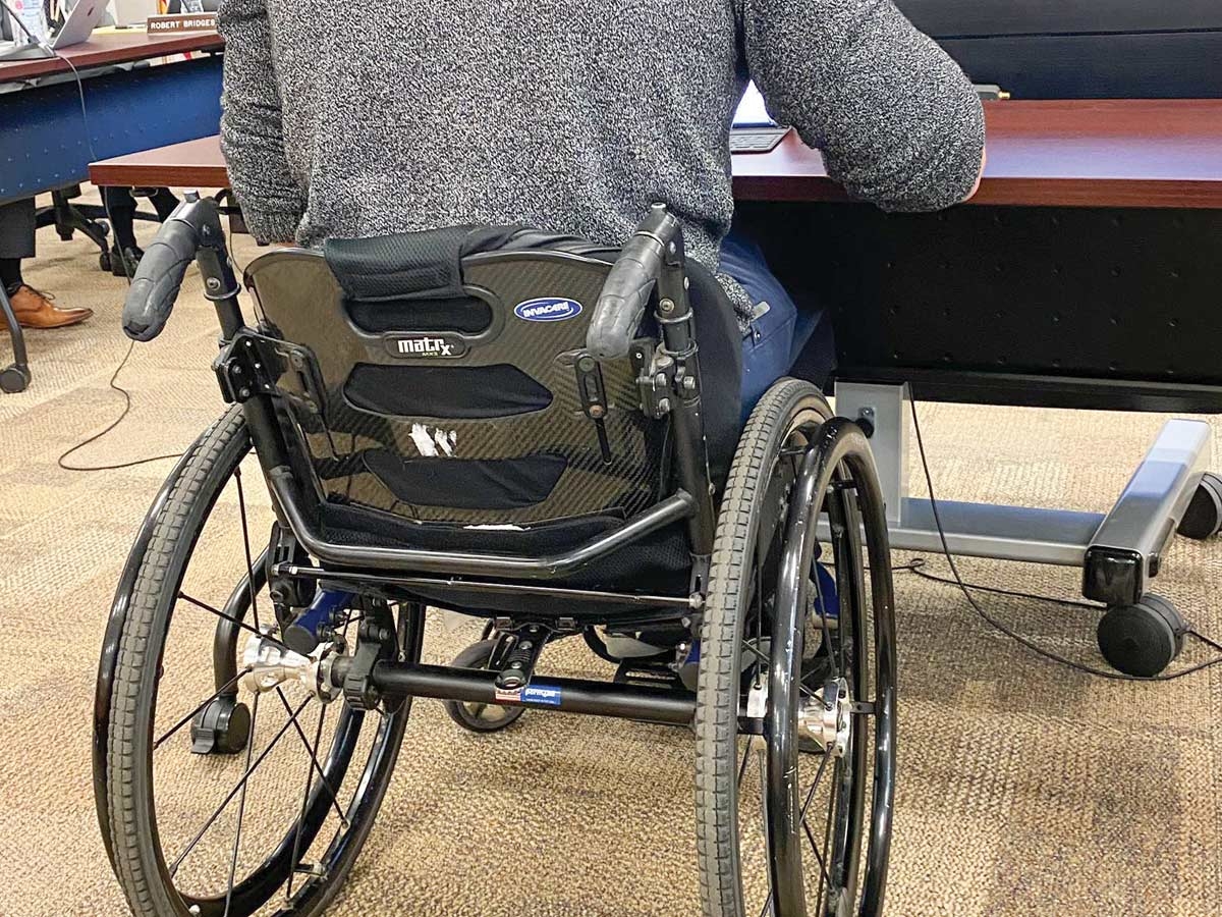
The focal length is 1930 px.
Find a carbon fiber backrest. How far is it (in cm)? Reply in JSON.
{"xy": [475, 384], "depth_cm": 179.2}
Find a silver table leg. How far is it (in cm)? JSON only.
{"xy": [1038, 530], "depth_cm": 271.7}
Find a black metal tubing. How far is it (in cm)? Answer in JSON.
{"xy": [473, 561], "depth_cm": 183.8}
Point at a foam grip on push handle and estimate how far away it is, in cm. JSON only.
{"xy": [624, 298], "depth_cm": 161.0}
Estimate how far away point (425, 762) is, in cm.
256.4
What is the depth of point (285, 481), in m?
1.951
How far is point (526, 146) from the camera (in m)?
1.800
